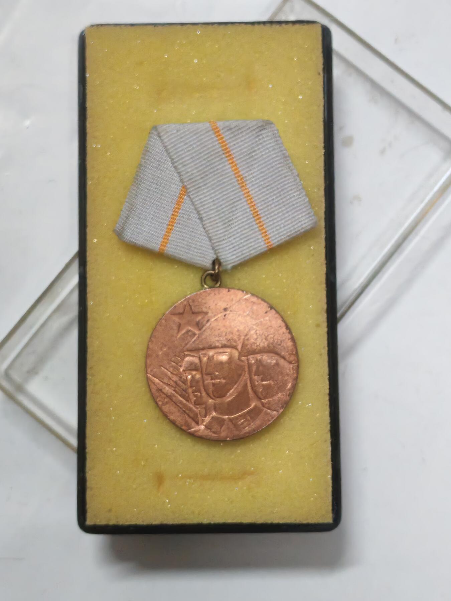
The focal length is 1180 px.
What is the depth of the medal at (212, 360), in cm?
27.6
